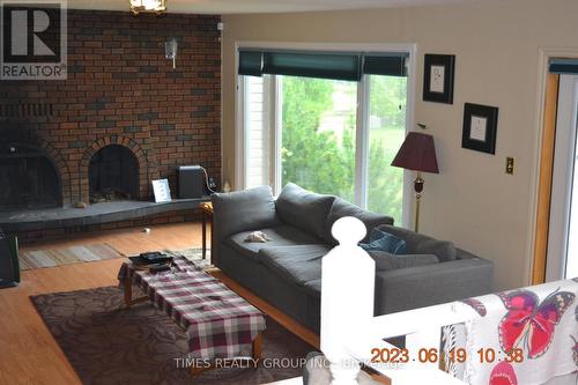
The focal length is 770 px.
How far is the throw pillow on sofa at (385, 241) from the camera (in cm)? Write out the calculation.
Edges: (360, 244), (405, 249)
Actual size ≈ 33.0 cm
Size in pixels = √((405 − 360)² + (249 − 244)²) = 45 px
Distance = focal length × actual size ÷ size in pixels = 770 × 33.0 ÷ 45 = 564.7 cm
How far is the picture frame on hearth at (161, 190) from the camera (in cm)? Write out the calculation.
Edges: (159, 179), (163, 202)
Actual size ≈ 26.4 cm
Size in pixels = √((163 − 159)² + (202 − 179)²) = 23 px
Distance = focal length × actual size ÷ size in pixels = 770 × 26.4 ÷ 23 = 883.8 cm
